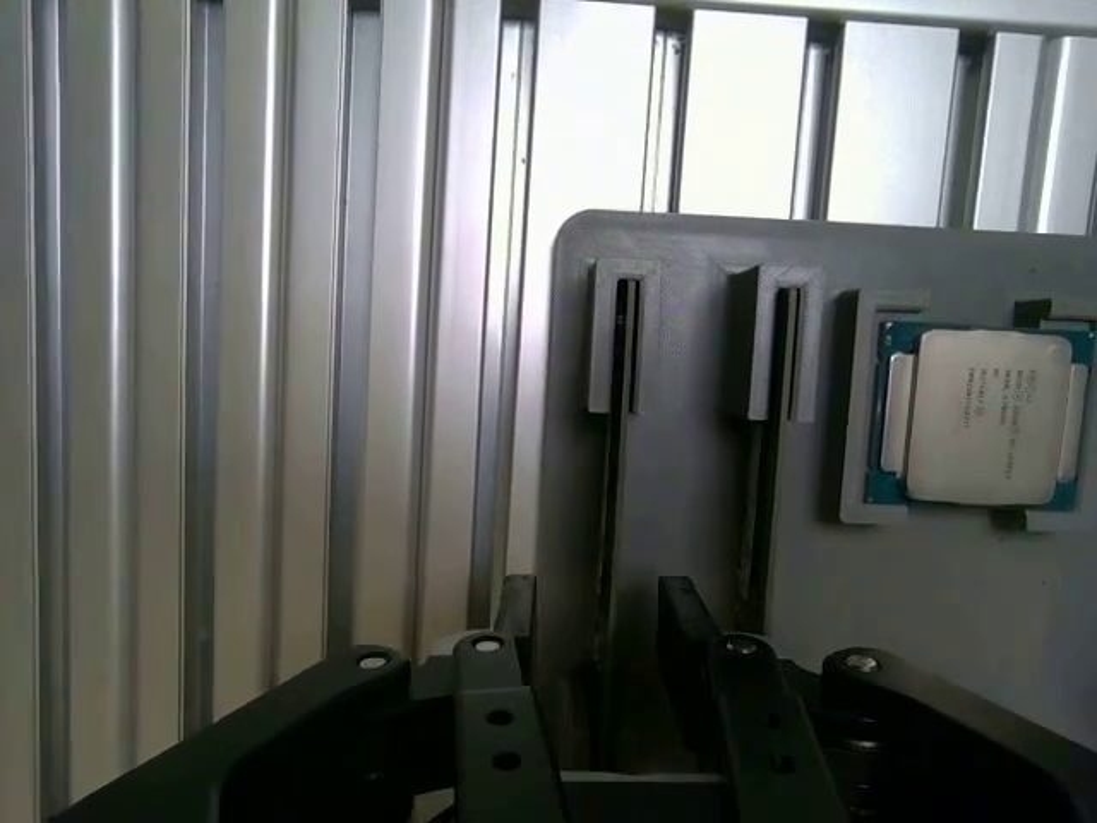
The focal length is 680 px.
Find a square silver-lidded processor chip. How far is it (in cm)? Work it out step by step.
Position in the image: (991, 390)
Endpoints: (979, 505), (997, 331)
Apparent size = √((997 - 979)² + (505 - 331)²) = 175 px
Real size ≈ 4.2 cm
Distance from the camera = focal length · real size / apparent size = 680 · 4.2 / 175 = 16.3 cm
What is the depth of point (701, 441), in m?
0.175
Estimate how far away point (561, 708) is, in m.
0.184
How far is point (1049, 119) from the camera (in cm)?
17.7
